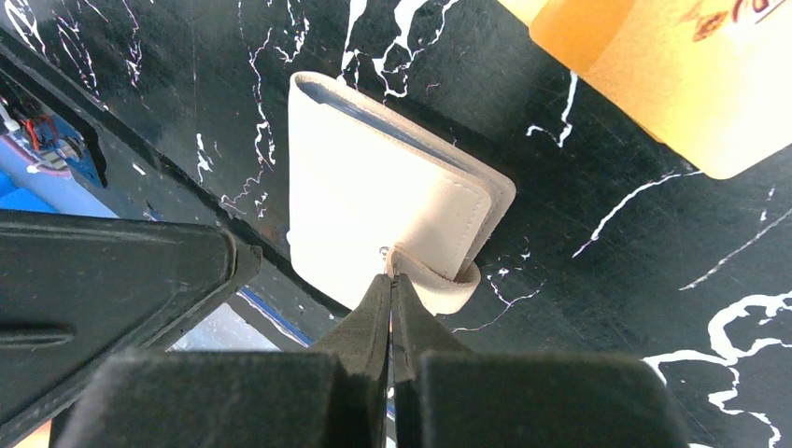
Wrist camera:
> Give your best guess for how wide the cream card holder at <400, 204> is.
It measures about 77 millimetres.
